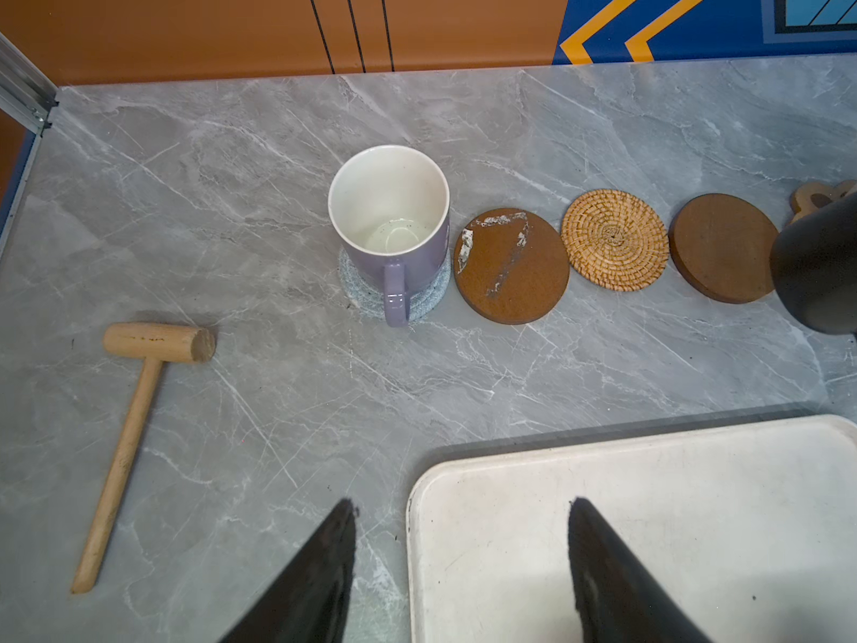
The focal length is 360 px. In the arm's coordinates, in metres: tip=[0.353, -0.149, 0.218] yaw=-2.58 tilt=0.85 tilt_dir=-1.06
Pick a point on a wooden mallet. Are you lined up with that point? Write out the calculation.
Wooden mallet: at (153, 342)
Where the gripper would land if lowered straight down: (450, 485)
Offset right in the picture: about -0.238 m
Offset up in the picture: about 0.097 m
Picture right, in the arm's axes = (cos(yaw), sin(yaw)) = (cos(-2.58), sin(-2.58)) = (-0.846, -0.533)
Picture up, in the arm's axes = (-sin(yaw), cos(yaw)) = (0.533, -0.846)
Move = offset right * picture right + offset up * picture up = -0.238 * (-0.846, -0.533) + 0.097 * (0.533, -0.846) = (0.253, 0.045) m
Goal = tip + move = (0.353, -0.149) + (0.253, 0.045) = (0.606, -0.104) m
Length of the move = sqrt(0.253^2 + 0.045^2) = 0.257 m
Lined up (within 0.02 m)? 0.257 >= 0.02, so no
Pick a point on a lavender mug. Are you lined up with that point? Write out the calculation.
Lavender mug: at (389, 188)
Where the gripper would land if lowered straight down: (450, 485)
Offset right in the picture: about -0.057 m
Offset up in the picture: about 0.215 m
Picture right, in the arm's axes = (cos(yaw), sin(yaw)) = (cos(-2.58), sin(-2.58)) = (-0.846, -0.533)
Picture up, in the arm's axes = (-sin(yaw), cos(yaw)) = (0.533, -0.846)
Move = offset right * picture right + offset up * picture up = -0.057 * (-0.846, -0.533) + 0.215 * (0.533, -0.846) = (0.163, -0.152) m
Goal = tip + move = (0.353, -0.149) + (0.163, -0.152) = (0.516, -0.301) m
Length of the move = sqrt(0.163^2 + (-0.152)^2) = 0.223 m
Lined up (within 0.02 m)? 0.223 >= 0.02, so no
